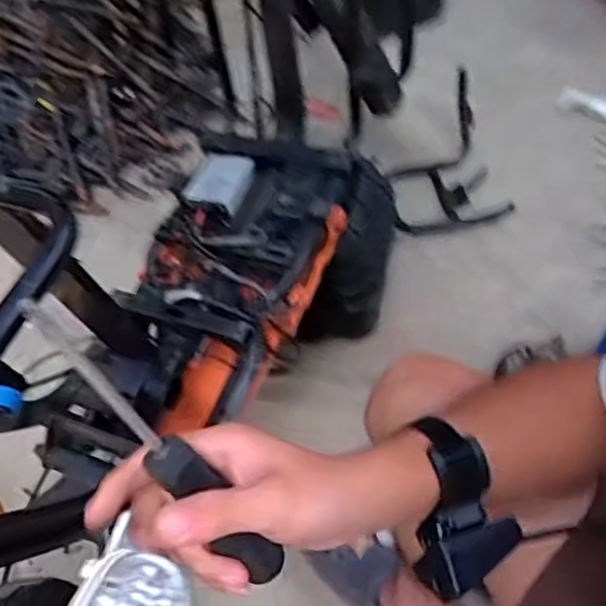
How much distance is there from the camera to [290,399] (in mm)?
1003

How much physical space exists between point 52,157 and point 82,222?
17.6cm

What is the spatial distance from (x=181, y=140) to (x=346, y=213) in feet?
2.022

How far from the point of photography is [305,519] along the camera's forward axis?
0.321 metres

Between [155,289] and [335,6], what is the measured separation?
1.569 feet

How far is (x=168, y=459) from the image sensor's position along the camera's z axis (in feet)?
1.020

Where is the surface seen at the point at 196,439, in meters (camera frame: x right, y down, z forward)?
(-0.057, 0.073, 0.338)

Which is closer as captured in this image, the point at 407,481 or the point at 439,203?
the point at 407,481

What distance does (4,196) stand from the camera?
0.423 meters

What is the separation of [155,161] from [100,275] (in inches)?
12.56

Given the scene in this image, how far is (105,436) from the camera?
2.158 feet

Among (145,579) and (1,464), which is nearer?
(145,579)

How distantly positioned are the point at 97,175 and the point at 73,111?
16.7 centimetres

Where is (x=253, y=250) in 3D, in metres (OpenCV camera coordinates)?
(-0.062, -0.066, 0.801)

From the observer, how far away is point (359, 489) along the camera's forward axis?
1.131 feet

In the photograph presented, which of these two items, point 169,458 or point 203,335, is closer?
point 169,458

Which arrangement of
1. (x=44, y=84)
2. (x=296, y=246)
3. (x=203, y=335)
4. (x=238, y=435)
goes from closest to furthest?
1. (x=238, y=435)
2. (x=203, y=335)
3. (x=296, y=246)
4. (x=44, y=84)

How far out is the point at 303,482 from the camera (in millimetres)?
322

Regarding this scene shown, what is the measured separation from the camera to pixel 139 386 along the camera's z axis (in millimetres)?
679

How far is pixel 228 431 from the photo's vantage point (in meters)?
0.342

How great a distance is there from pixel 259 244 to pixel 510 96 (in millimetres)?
873

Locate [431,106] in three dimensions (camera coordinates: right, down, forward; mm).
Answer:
(266, -408, 1319)

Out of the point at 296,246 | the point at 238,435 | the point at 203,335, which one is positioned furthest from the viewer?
the point at 296,246
